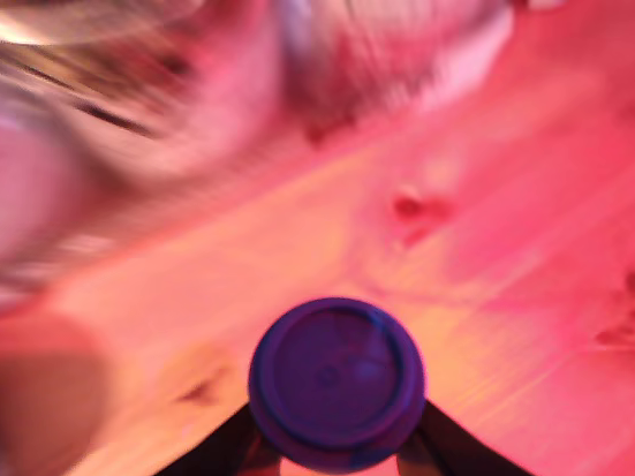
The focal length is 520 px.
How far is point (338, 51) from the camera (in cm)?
21.3
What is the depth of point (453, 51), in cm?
23.6
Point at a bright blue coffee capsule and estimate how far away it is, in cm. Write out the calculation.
Pixel: (338, 398)
Edge pixels: (249, 385), (424, 385)
Apparent size = 424 − 249 = 175 px
Actual size ≈ 3.2 cm
Distance = focal length × actual size ÷ apparent size = 520 × 3.2 ÷ 175 = 9.5 cm
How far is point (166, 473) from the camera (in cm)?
8.6
